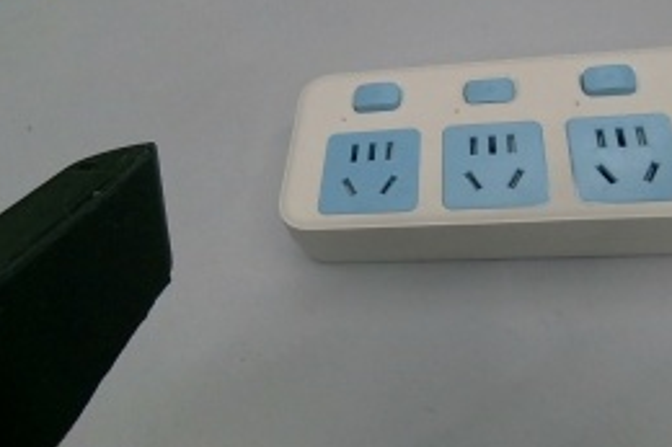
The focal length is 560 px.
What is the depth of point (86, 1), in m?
0.343
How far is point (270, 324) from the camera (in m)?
0.203
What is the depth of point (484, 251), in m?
0.193
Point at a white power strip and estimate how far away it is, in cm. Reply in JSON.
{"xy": [528, 151], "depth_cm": 18.9}
